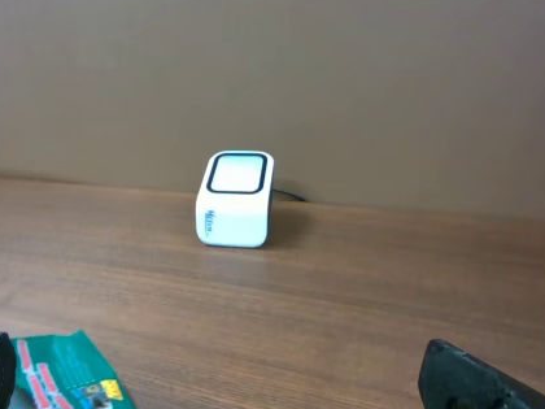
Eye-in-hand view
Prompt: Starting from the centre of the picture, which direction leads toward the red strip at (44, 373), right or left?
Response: Left.

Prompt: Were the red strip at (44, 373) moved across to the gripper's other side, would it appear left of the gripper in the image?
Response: No.

